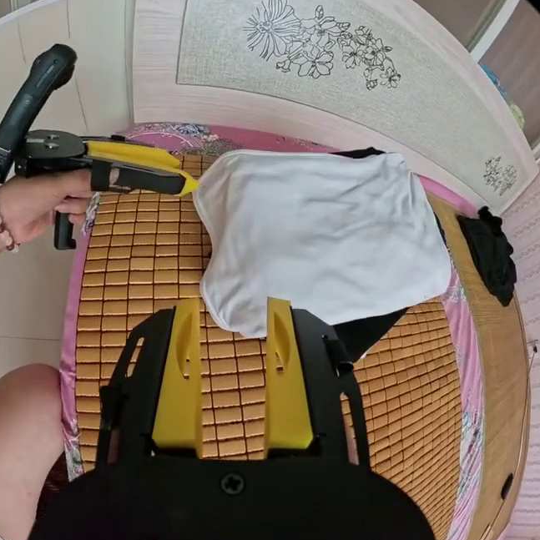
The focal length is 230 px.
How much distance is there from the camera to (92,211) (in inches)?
15.40

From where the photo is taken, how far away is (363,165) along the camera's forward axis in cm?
34.7

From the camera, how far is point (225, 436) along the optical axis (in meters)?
0.300

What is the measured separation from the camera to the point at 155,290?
0.366 meters

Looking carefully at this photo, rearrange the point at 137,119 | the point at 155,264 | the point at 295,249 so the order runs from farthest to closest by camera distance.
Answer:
1. the point at 137,119
2. the point at 155,264
3. the point at 295,249

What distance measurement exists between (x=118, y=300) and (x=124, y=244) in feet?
0.369

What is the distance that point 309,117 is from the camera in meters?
0.660

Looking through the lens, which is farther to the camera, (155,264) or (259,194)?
(155,264)

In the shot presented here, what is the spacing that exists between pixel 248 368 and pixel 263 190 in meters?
0.276

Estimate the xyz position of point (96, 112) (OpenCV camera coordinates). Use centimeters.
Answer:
(-62.0, -63.1, 61.3)

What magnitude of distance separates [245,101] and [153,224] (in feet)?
1.549

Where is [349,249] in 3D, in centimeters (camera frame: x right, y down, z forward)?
(10.2, -2.7, 29.4)

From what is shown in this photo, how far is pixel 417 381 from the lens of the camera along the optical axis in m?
0.478

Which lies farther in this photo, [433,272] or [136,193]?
[136,193]

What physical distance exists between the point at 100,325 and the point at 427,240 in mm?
550

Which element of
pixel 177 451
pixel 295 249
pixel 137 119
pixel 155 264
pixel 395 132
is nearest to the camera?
pixel 177 451

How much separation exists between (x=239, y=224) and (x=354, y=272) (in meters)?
0.157

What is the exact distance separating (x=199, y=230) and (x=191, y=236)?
0.020m

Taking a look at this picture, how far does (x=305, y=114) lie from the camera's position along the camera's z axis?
0.651 metres

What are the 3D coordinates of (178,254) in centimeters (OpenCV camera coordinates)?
(-16.9, -3.2, 40.8)

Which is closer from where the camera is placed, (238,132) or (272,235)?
(272,235)

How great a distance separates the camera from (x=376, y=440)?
1.248 ft

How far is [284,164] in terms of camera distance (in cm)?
31.3
